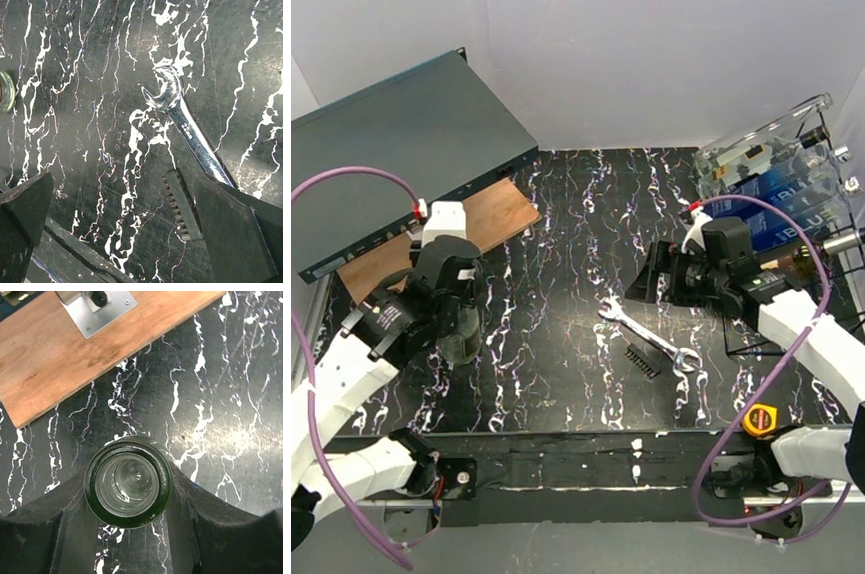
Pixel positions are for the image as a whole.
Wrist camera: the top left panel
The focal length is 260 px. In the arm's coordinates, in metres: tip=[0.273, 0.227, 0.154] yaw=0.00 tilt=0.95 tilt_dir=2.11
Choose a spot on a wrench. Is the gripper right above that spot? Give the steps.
Wrench: pixel (188, 139)
Where the gripper would land: (192, 150)
Offset right in the picture ≈ -0.005 m
Offset up in the picture ≈ 0.011 m
Picture right, in the arm's axes = (cos(yaw), sin(yaw)) = (cos(0.00), sin(0.00)) = (1.000, 0.000)
Picture up, in the arm's axes = (-sin(yaw), cos(yaw)) = (0.000, 1.000)
Move = offset right * picture right + offset up * picture up = -0.005 * (1.000, 0.000) + 0.011 * (0.000, 1.000) = (-0.005, 0.011) m
Target = tip + move = (0.273, 0.227) + (-0.005, 0.011) = (0.268, 0.238) m
Length of the move = sqrt((-0.005)^2 + 0.011^2) = 0.012 m
Lined up (within 0.02 m)? 0.012 < 0.02, so yes
